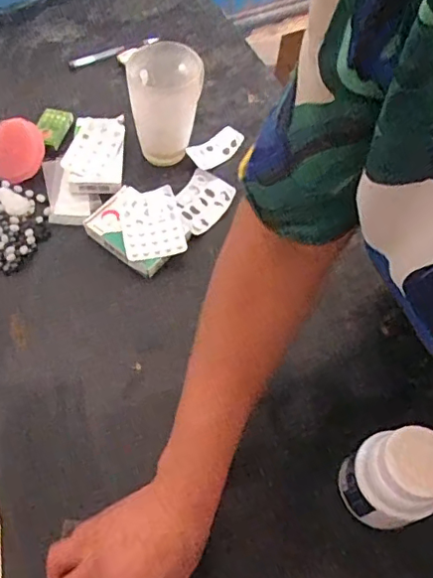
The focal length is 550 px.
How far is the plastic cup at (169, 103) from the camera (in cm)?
64.9
